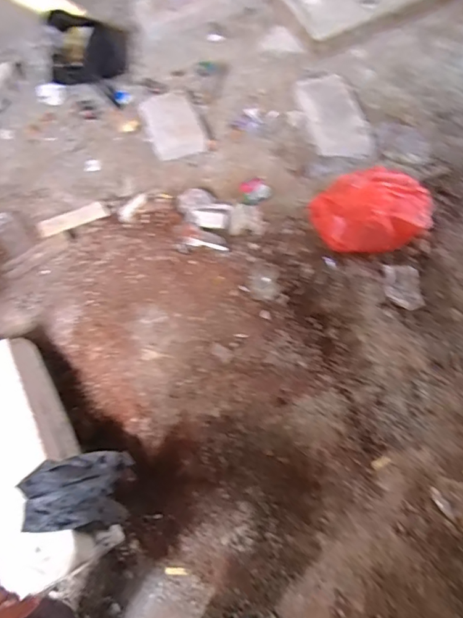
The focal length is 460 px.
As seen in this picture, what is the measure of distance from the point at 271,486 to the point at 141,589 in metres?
0.40

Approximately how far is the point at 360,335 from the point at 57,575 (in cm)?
100.6

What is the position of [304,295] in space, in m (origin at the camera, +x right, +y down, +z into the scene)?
(0.233, -0.042, 1.444)

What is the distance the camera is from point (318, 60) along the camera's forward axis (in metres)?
1.83

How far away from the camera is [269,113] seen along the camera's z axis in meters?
1.79

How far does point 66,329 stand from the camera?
4.282ft

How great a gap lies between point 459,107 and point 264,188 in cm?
82.4

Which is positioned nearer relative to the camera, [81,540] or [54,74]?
[81,540]

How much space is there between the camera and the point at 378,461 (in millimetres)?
1243

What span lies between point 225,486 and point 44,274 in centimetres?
87.9

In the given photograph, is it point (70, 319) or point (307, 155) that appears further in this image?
point (307, 155)

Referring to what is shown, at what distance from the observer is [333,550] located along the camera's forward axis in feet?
3.79

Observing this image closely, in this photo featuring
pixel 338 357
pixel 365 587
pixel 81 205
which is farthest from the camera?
pixel 81 205

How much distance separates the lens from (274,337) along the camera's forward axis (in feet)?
4.58

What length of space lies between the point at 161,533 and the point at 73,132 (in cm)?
146.3

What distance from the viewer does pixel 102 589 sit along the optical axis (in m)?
1.13

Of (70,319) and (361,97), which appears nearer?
(70,319)

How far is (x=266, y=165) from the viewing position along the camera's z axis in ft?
5.59

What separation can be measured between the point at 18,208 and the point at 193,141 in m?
0.68

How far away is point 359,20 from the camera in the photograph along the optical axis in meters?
1.88

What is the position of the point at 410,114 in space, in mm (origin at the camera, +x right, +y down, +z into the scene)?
(677, -735, 1732)

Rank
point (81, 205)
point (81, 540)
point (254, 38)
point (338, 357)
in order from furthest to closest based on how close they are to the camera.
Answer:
point (254, 38) > point (81, 205) > point (338, 357) > point (81, 540)

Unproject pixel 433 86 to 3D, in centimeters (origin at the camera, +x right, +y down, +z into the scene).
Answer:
(79.1, -87.1, 179.7)
